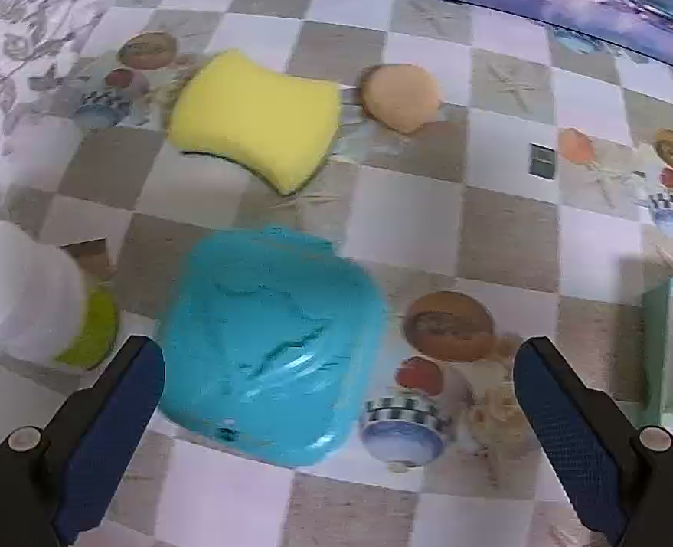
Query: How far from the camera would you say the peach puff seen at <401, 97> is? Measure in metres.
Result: 0.287
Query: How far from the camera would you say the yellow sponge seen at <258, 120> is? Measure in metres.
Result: 0.262
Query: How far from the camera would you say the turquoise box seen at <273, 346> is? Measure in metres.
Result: 0.165
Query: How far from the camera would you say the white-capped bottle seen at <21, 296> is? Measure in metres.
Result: 0.155
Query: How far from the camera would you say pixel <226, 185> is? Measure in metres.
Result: 0.281
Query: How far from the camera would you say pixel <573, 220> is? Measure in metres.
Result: 0.275
